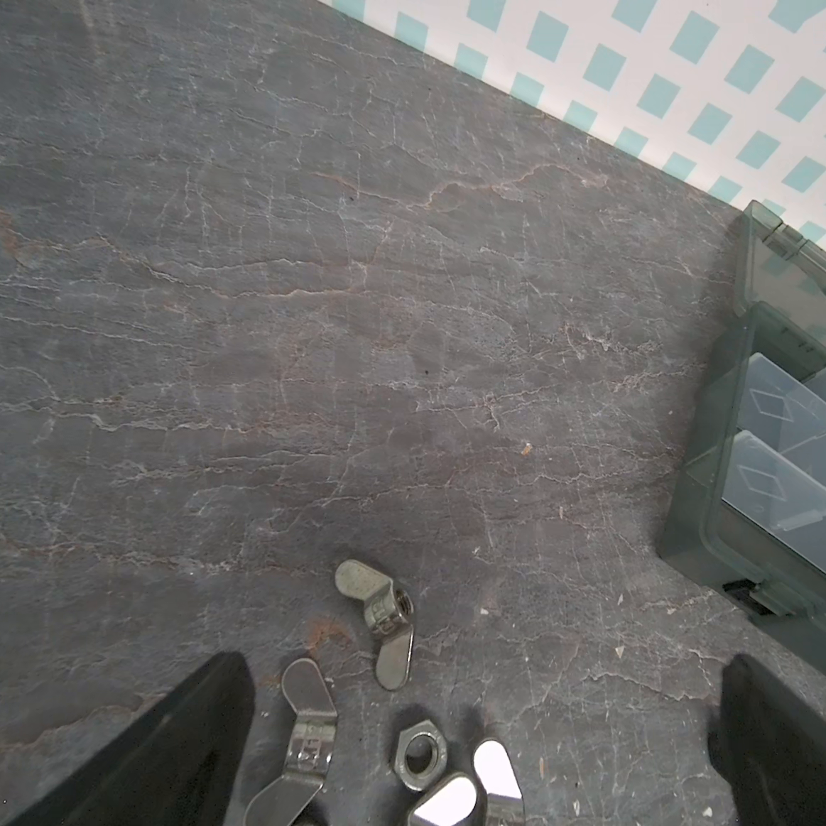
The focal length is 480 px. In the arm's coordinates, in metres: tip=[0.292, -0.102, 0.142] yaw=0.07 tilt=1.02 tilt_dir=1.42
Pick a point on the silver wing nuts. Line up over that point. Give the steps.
Silver wing nuts: at (310, 744)
Where the gripper would land: (369, 695)
Offset right in the image ≈ -0.023 m
Offset up in the image ≈ -0.015 m
Image right, in the arm's axes = (cos(yaw), sin(yaw)) = (cos(0.07), sin(0.07)) = (0.998, 0.070)
Image up, in the arm's axes = (-sin(yaw), cos(yaw)) = (-0.070, 0.998)
Move = offset right × image right + offset up × image up = -0.023 × (0.998, 0.070) + (-0.015) × (-0.070, 0.998) = (-0.022, -0.017) m
New position = tip + move = (0.292, -0.102) + (-0.022, -0.017) = (0.270, -0.119) m
Distance to move = √((-0.022)² + (-0.017)²) = 0.028 m
Lined up before moving (within 0.02 m)? 0.028 ≥ 0.02, so no
